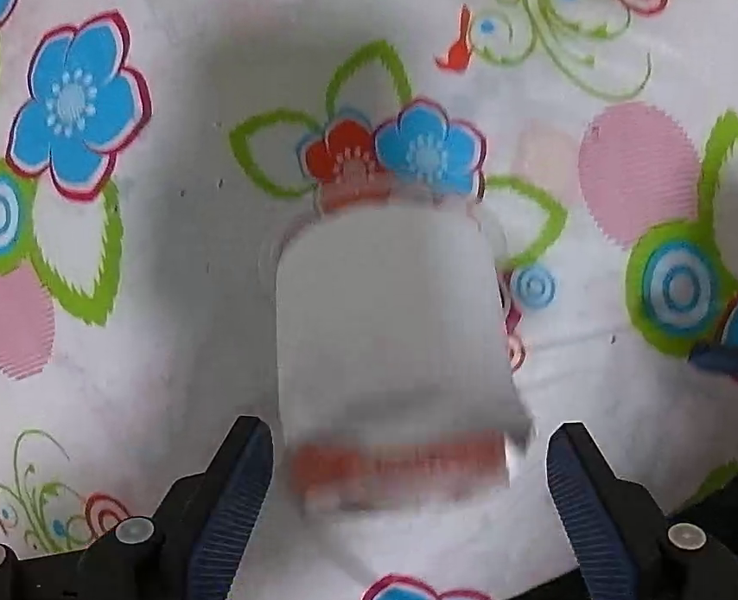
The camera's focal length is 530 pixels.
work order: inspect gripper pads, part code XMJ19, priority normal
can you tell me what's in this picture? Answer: a blurry white object with a reddish-orange strip sits between two dark gripper fingers, above a white cloth printed with colorful flowers, leaves and circles.
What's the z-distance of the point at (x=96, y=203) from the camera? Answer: 211 millimetres
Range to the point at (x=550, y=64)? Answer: 191 millimetres
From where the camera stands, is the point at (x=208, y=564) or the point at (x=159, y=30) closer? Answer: The point at (x=208, y=564)
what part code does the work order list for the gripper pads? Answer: the part code listed is XMJ19.
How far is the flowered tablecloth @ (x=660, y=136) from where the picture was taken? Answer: 188 millimetres
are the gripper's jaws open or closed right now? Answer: open
